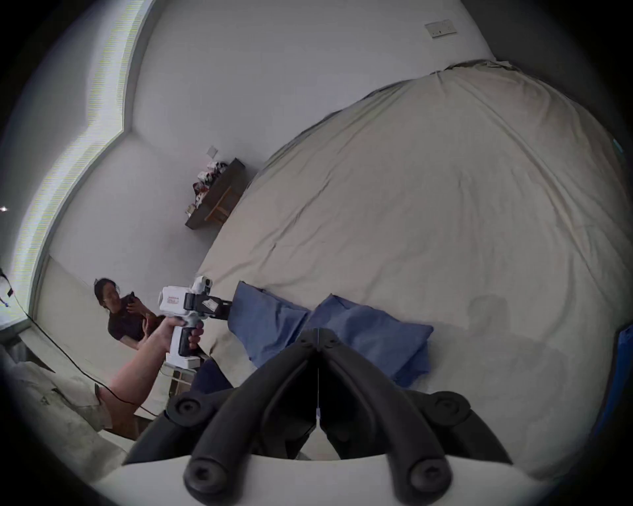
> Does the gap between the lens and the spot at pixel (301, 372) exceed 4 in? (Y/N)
N
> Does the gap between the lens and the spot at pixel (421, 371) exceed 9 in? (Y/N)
N
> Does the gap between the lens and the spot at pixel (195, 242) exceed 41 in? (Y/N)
Y
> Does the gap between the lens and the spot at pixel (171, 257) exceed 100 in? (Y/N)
N
